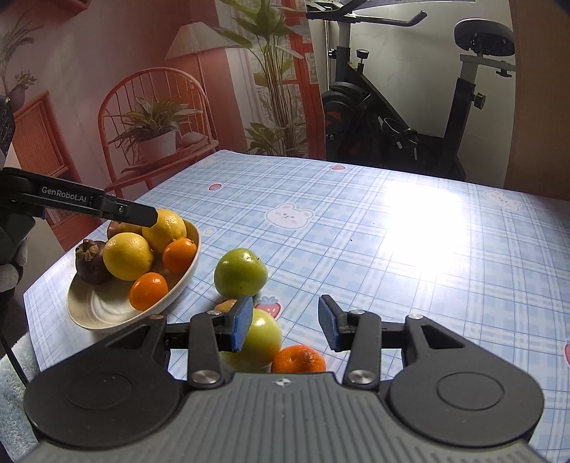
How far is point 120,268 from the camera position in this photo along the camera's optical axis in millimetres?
253

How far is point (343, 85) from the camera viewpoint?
40.10 inches

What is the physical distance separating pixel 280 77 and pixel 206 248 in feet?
2.93

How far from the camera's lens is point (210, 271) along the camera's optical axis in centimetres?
28.6

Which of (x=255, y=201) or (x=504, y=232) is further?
(x=255, y=201)

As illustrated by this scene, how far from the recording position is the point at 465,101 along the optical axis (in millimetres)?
615

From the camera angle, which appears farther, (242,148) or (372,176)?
(242,148)

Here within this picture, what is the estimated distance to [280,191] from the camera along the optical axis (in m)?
0.41

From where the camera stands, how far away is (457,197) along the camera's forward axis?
317mm

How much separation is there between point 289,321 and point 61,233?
3.200 ft

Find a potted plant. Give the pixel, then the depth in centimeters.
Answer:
[157, 132], 80.5 centimeters

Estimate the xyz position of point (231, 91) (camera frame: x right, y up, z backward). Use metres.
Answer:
(-0.189, 0.530, -0.874)

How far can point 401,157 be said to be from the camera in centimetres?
94.9

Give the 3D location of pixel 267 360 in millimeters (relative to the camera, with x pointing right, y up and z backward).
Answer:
(-10, -85, -165)

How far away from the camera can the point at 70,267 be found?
13.61 inches

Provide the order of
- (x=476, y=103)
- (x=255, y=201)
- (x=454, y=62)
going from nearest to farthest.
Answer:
(x=255, y=201) → (x=476, y=103) → (x=454, y=62)

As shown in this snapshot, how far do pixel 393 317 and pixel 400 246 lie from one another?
0.304 ft

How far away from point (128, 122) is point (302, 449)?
96.6 cm
